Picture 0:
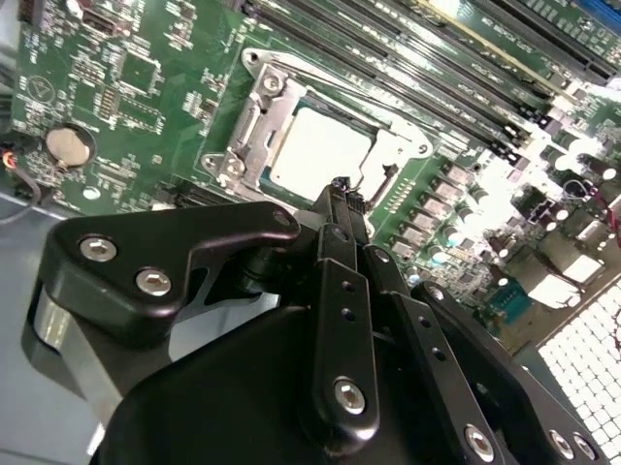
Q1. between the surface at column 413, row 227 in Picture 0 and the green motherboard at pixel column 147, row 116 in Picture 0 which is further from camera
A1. The surface at column 413, row 227 in Picture 0

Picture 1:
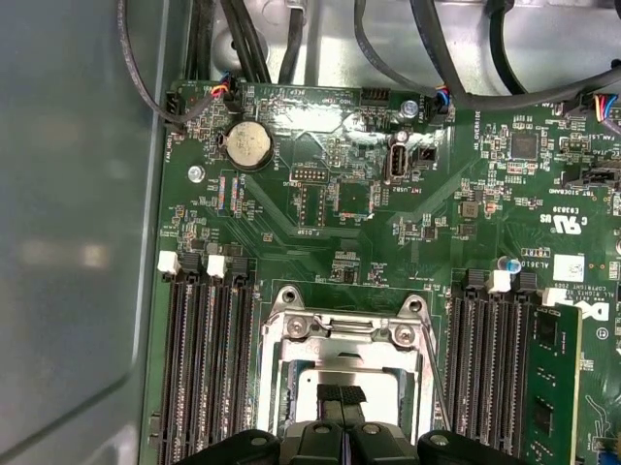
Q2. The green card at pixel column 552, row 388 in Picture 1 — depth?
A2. 0.145 m

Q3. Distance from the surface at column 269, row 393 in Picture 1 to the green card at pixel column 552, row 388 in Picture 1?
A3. 0.114 m

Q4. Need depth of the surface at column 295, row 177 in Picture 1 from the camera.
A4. 0.174 m

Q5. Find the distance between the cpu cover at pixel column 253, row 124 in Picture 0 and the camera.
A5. 0.183 m

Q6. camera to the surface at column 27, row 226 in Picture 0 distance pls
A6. 0.195 m

